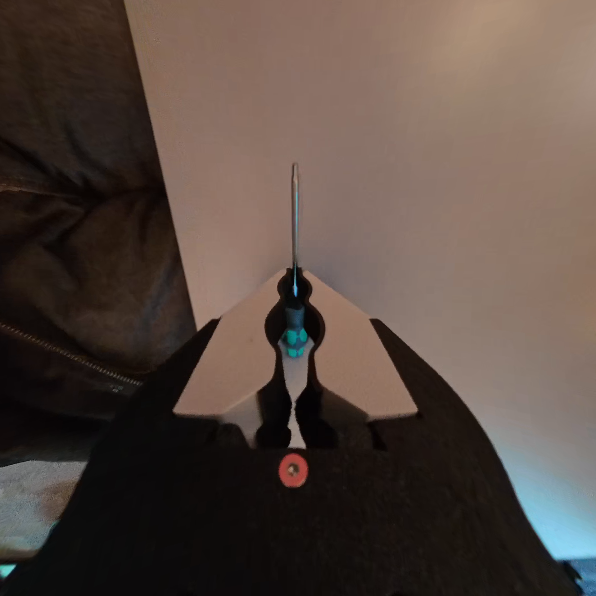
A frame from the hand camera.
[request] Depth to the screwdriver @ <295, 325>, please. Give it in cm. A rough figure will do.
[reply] 16 centimetres from the camera.
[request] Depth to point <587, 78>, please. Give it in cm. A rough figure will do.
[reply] 16 centimetres from the camera.
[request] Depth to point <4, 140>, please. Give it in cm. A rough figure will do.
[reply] 19 centimetres from the camera.
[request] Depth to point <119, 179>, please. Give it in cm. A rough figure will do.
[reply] 23 centimetres from the camera.
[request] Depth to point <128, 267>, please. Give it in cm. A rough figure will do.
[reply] 21 centimetres from the camera.
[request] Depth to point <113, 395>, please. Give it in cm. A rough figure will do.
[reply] 22 centimetres from the camera.
